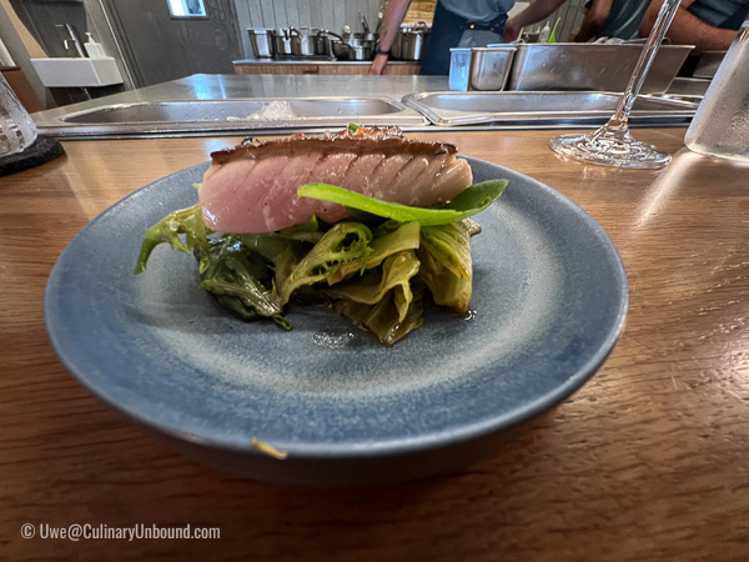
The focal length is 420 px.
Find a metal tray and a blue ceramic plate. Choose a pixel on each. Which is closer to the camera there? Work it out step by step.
Metal tray: at (230, 115), depth ~ 45.5 cm
Blue ceramic plate: at (330, 359), depth ~ 15.9 cm
Compare the depths: 15.9 < 45.5
Closer to the camera: blue ceramic plate
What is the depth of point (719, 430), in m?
0.159
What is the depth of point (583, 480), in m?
0.150
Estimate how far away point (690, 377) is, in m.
0.172
